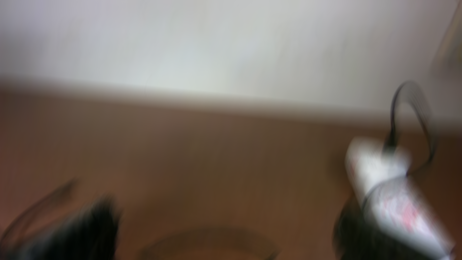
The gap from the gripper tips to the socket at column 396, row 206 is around three hundred three millimetres.
